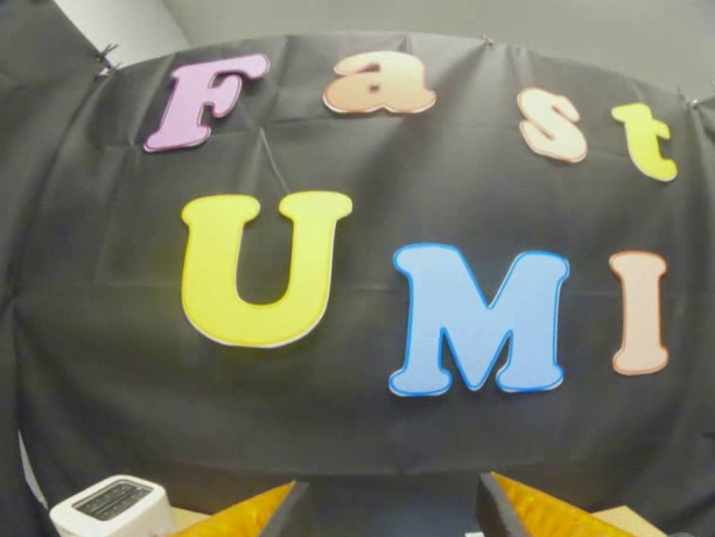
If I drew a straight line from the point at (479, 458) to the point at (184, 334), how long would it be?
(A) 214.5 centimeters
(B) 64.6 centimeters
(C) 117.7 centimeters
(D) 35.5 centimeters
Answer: B
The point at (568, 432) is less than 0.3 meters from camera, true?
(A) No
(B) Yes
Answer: A
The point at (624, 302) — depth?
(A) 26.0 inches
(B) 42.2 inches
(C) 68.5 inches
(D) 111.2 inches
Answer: A
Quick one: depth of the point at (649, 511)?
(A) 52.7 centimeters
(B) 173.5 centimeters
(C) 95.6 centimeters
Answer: A
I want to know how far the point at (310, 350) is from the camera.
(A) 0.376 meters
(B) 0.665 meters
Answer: B
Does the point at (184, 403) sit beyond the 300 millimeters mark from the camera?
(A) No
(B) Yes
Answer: B
